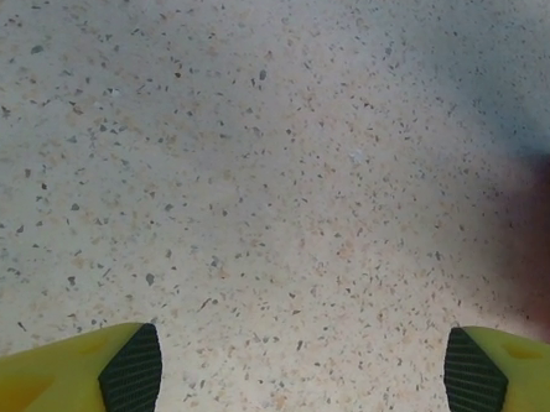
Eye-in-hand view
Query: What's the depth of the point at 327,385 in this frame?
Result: Roughly 22.2 cm
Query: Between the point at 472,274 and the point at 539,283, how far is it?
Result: Roughly 6.3 cm
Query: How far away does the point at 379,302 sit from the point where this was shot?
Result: Roughly 24.1 cm
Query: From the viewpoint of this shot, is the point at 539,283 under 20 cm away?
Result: Nope
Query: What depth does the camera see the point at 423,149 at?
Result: Roughly 26.9 cm
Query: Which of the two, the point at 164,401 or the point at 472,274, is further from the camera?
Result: The point at 472,274
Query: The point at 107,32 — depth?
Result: Roughly 19.4 cm
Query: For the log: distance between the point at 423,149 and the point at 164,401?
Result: Roughly 18.3 cm
